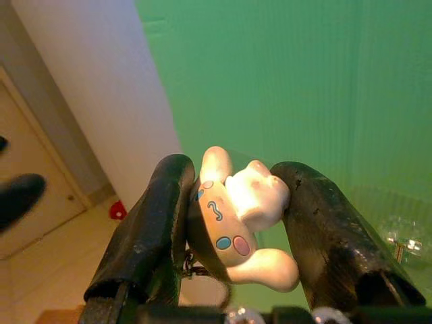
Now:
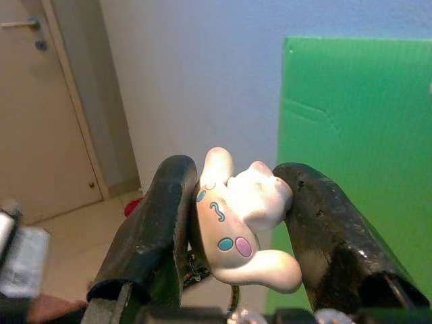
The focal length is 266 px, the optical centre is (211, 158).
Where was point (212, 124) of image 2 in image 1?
[127, 86]
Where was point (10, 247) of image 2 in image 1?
out of view
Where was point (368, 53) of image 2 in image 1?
out of view
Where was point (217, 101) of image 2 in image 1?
[121, 61]
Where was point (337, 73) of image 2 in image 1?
out of view
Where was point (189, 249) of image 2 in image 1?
on the gripper
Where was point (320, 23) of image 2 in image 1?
out of view
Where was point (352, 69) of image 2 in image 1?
out of view
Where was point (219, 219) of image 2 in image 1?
moved
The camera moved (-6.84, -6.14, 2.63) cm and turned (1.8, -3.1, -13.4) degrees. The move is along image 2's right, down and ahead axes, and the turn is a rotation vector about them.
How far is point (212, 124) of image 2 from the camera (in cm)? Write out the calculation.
Match in image 1: (127, 86)
Lens distortion: small
With the camera's turn undone = (127, 86) rotated by (-1.8, 3.1, 13.4) degrees = (161, 80)
Disparity in x = 161 - 212 = -51 px
Pixels from centre = 161 - 211 = -50 px
Depth = (focal length * move right - pixels from centre * move ahead) / disparity = (266 * (-6.84) - (-50) * 2.63) / (-51) = (-1819.44 - (-131.5)) / (-51) = -1687.94 / (-51) = 33.1 cm
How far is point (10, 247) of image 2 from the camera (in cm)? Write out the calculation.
Match in image 1: out of view, so can't triangulate
Depth by eye ≈ 11.8 cm
